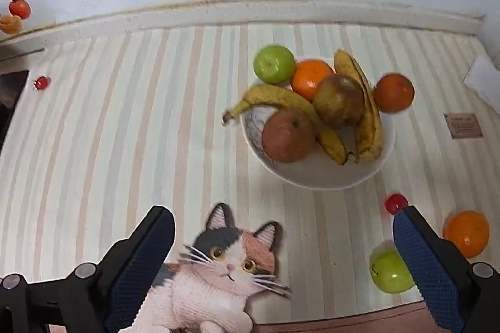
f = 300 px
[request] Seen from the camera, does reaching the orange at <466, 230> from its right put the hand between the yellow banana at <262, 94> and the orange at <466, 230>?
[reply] no
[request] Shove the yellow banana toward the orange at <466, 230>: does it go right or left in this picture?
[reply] right
